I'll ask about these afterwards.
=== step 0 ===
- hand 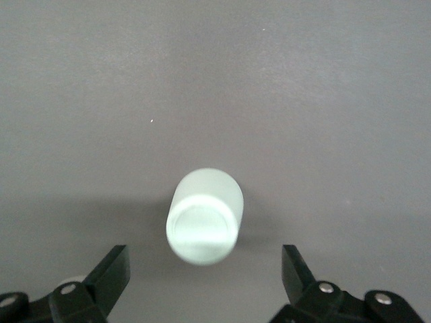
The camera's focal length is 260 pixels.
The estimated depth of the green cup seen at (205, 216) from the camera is 0.195 m.
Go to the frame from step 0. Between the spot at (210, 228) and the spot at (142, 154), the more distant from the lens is the spot at (142, 154).
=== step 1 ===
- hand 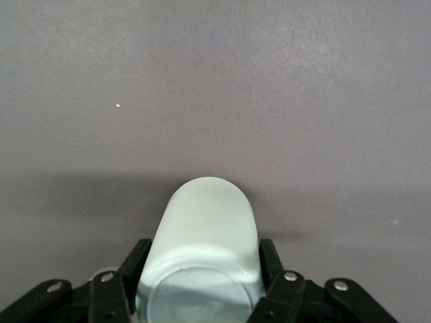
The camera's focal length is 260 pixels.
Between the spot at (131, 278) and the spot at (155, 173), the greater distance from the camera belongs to the spot at (155, 173).
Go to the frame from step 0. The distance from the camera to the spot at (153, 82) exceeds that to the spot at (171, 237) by 0.071 m.
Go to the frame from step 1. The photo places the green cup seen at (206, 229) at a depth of 0.127 m.
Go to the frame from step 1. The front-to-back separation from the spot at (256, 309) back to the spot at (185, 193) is 0.086 m.
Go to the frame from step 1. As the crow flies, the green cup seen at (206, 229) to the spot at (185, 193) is 0.049 m.
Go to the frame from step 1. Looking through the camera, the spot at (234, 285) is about 0.113 m away.
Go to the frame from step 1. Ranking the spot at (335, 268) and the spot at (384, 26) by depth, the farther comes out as the spot at (335, 268).
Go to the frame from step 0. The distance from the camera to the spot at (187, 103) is 0.272 m.
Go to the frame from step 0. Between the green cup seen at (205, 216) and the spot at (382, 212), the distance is 0.207 m.
